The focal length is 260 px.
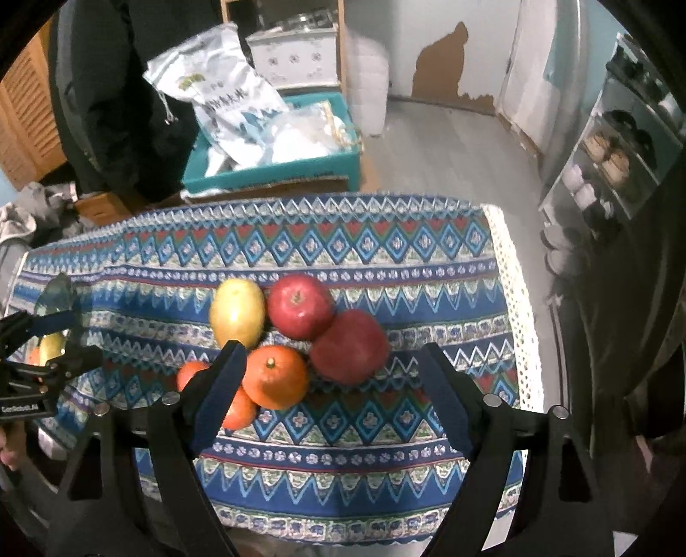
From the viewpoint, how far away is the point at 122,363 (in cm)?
25.4

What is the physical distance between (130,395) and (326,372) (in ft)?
0.846

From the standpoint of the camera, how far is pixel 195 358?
27.3 centimetres

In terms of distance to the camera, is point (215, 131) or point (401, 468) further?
point (215, 131)

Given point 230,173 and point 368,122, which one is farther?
point 368,122

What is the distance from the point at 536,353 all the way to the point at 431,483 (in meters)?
0.182

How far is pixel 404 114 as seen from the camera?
3.854ft

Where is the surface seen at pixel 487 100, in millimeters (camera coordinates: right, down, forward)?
(962, -1092, 1155)

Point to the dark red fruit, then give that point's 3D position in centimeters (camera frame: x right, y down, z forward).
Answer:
[350, 347], at (1.5, 6.0, 21.8)

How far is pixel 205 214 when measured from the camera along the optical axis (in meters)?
0.344

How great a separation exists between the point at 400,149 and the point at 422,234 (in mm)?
866

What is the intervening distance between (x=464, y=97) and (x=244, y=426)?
70.63 inches

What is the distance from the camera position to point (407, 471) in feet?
0.655

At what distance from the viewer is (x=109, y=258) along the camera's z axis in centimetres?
32.4

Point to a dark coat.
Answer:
[112, 86]

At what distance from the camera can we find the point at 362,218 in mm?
334

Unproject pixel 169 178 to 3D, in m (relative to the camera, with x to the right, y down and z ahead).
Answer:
(-0.553, -0.337, 0.737)

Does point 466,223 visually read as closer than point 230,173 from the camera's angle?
Yes

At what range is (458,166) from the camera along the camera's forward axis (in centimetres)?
95.6
